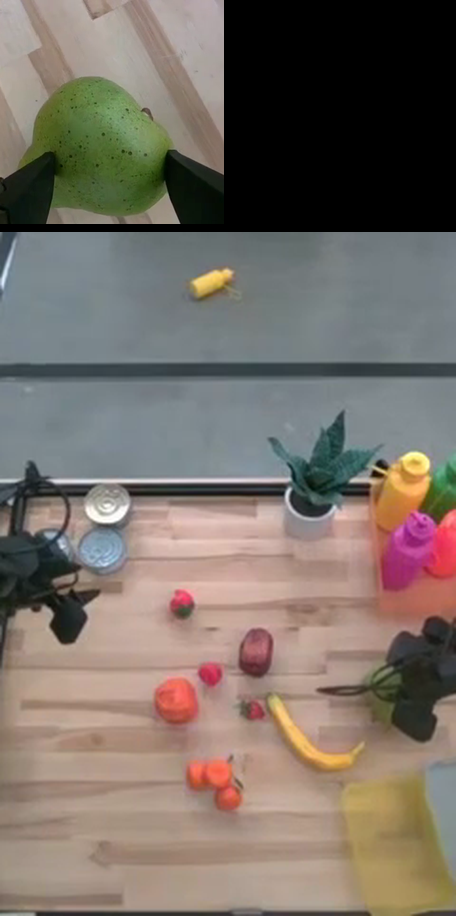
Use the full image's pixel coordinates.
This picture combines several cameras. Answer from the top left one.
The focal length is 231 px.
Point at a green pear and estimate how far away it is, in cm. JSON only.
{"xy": [101, 149], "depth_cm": 10.0}
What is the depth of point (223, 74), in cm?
16.6
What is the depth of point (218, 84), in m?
0.166
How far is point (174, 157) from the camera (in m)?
0.096
